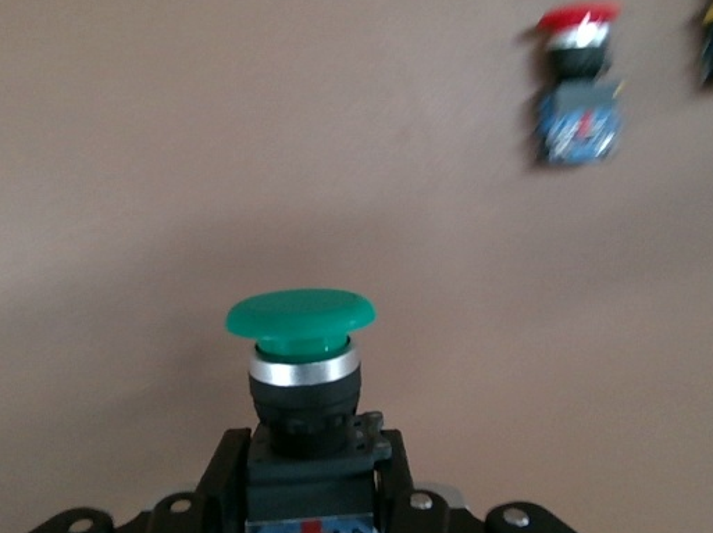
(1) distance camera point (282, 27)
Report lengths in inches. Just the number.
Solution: 11.4
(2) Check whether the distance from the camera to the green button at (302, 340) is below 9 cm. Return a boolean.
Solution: false
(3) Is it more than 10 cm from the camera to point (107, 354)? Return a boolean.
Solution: true
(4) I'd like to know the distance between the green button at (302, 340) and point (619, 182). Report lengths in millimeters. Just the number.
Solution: 249
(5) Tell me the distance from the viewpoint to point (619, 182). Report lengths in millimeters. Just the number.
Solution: 309
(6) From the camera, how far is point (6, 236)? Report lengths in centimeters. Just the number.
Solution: 30.2
